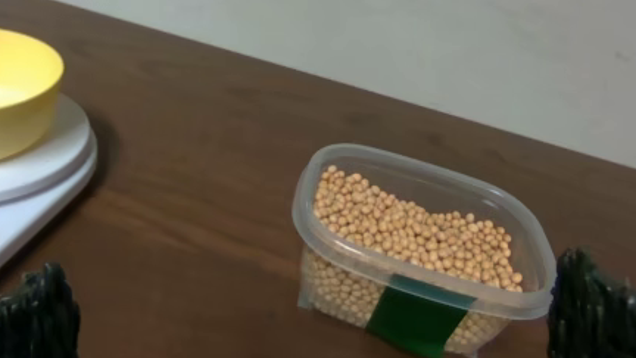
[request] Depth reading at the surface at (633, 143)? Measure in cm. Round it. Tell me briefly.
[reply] Close to 60 cm.
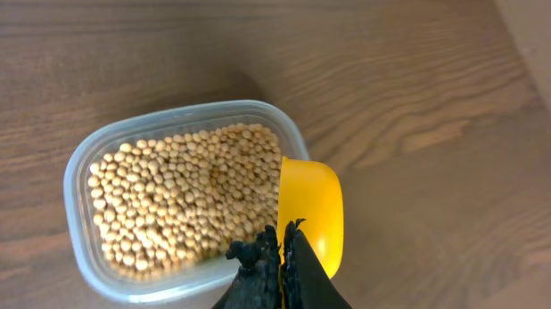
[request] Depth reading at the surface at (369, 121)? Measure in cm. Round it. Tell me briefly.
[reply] Close to 33 cm.
